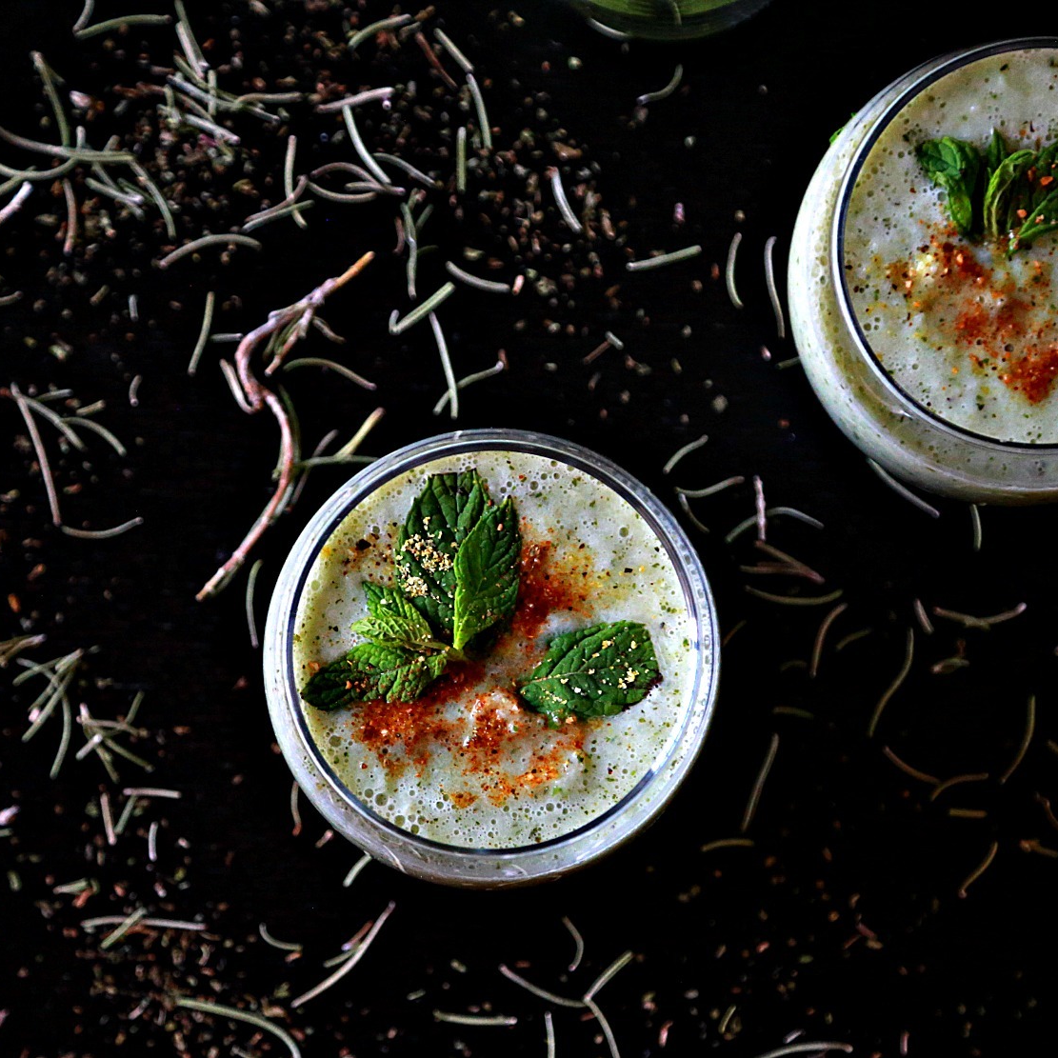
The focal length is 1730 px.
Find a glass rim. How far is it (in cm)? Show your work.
Position in the image: (689, 591)
Edge pixels: (295, 548), (707, 728)
Apparent span = √((707 − 295)² + (728 − 548)²) = 450 px
Real span ≈ 7.9 cm
Depth = focal length × real span / apparent span = 1730 × 7.9 / 450 = 30.4 cm
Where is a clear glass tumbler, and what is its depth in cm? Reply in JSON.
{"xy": [895, 359], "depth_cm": 29.8}
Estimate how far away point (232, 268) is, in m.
0.332
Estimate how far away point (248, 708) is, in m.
0.332
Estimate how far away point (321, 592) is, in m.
0.305
